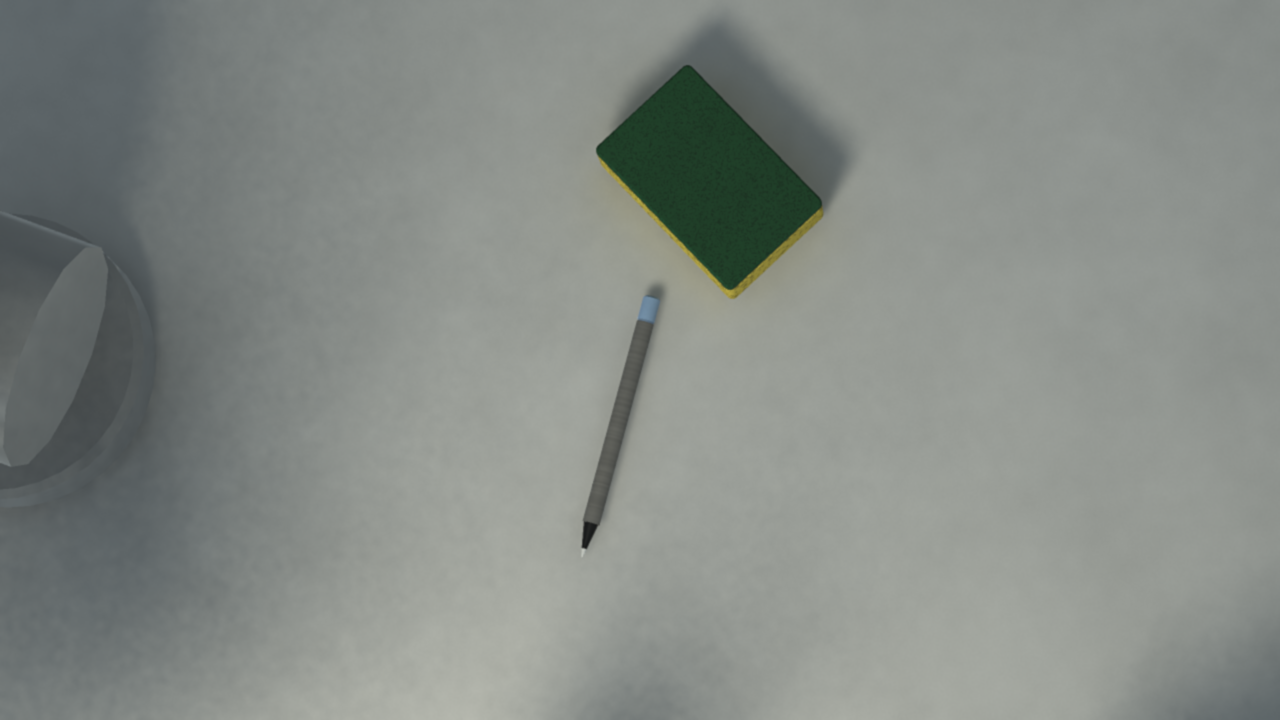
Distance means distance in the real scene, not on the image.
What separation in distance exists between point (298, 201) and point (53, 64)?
0.141 m

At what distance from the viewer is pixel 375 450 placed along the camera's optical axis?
69.49 inches

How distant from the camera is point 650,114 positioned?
1.753m

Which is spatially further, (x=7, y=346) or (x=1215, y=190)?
(x=1215, y=190)

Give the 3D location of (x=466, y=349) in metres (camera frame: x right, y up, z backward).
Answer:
(-0.083, 0.005, -1.770)

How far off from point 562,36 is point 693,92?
0.263 feet

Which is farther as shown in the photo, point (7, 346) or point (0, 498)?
point (0, 498)

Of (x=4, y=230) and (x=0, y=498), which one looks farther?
(x=0, y=498)

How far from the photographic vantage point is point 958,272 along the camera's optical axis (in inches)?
69.19

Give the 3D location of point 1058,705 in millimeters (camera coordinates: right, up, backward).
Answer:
(194, -160, -1718)

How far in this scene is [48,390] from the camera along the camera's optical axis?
64.95 inches

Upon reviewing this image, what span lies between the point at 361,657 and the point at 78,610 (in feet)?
0.453

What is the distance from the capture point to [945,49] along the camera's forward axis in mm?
1777

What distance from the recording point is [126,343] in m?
1.748

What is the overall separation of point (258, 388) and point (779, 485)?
254mm

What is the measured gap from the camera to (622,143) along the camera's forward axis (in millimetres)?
1752

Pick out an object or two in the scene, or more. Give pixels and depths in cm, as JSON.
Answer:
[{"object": "sponge", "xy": [710, 181], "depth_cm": 174.5}]

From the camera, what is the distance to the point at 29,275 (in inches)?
63.18
